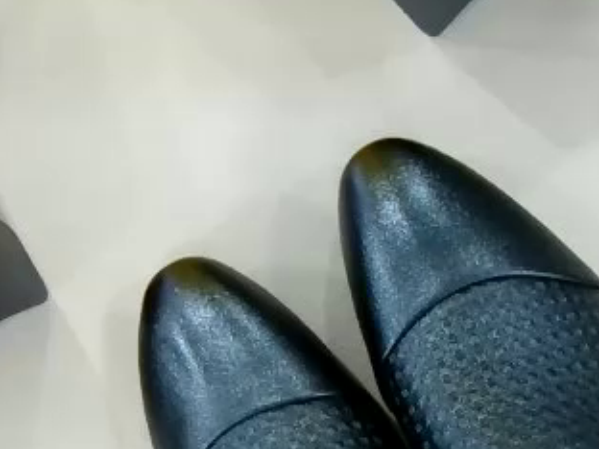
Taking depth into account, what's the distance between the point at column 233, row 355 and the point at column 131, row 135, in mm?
117 mm.
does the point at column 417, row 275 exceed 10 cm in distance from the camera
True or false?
True.
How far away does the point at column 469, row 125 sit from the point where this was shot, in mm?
262 mm.
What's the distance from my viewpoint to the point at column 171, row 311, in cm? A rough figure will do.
23 cm.
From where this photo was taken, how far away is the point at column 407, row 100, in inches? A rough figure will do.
11 in.
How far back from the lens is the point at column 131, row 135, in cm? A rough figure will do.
29 cm.
